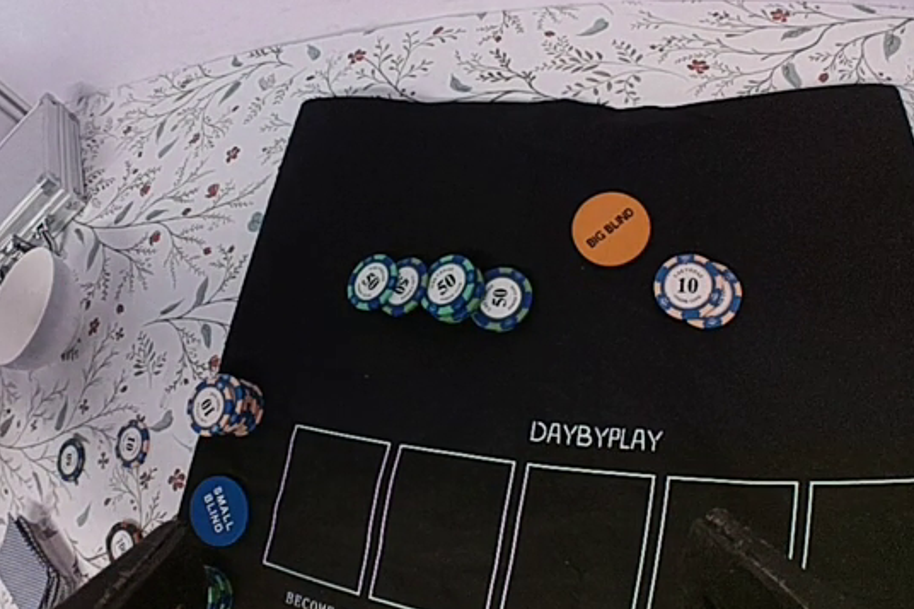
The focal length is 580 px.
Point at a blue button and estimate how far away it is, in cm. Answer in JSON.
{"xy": [219, 502], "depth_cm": 35.0}
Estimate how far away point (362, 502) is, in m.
0.32
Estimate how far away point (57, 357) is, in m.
0.46
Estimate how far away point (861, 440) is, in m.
0.23
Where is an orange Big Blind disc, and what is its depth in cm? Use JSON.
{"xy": [609, 220], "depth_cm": 34.4}
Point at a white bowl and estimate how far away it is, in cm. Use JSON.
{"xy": [14, 343], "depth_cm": 45.6}
